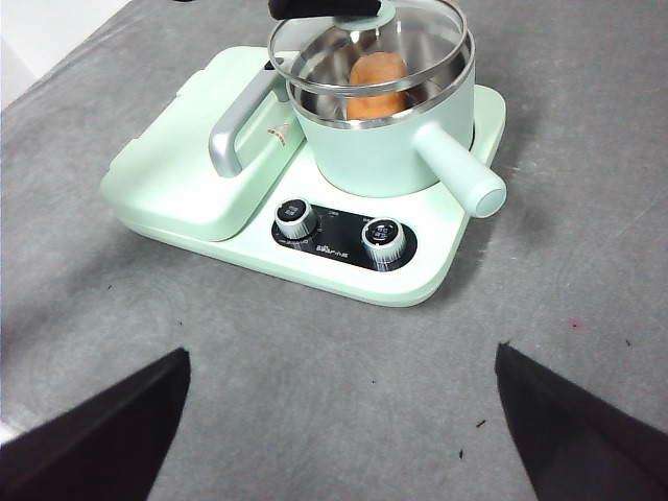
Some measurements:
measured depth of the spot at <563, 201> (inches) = 17.1
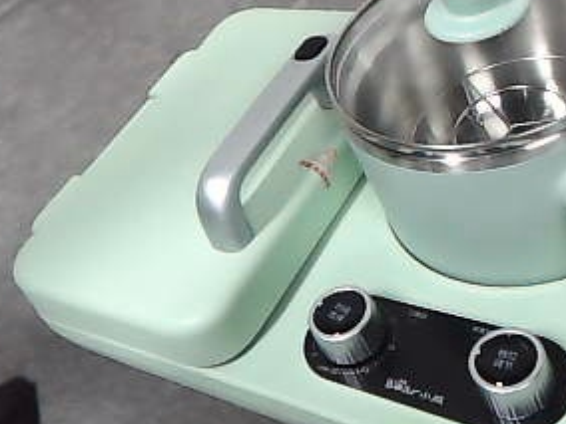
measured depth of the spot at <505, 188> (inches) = 14.6
